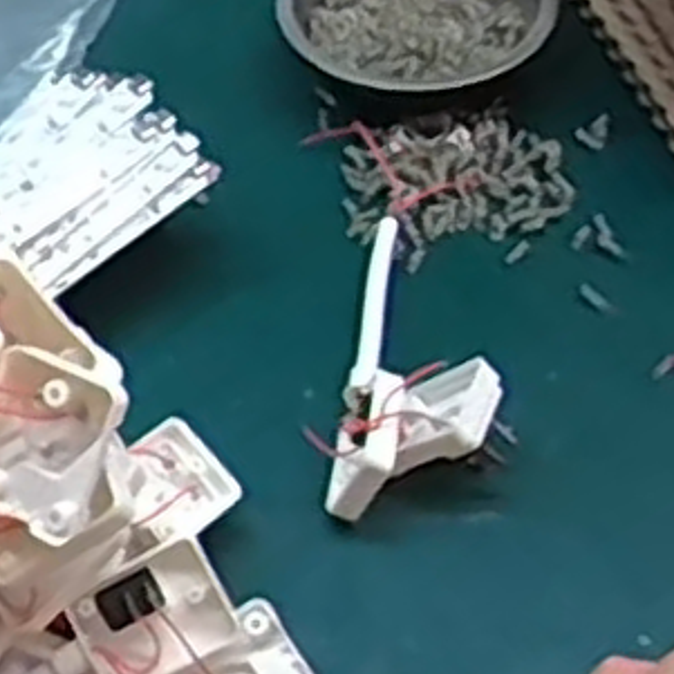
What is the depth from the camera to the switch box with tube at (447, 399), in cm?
56.0
